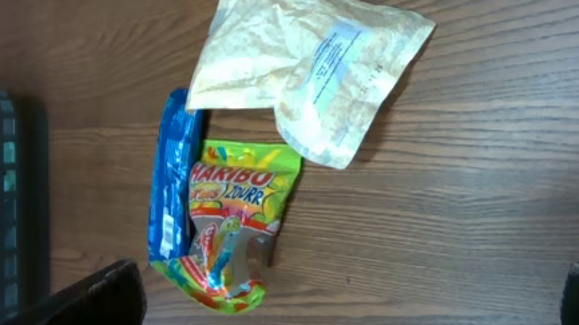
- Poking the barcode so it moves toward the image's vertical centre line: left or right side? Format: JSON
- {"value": "left"}
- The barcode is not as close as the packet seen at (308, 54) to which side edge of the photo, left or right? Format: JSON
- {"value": "right"}
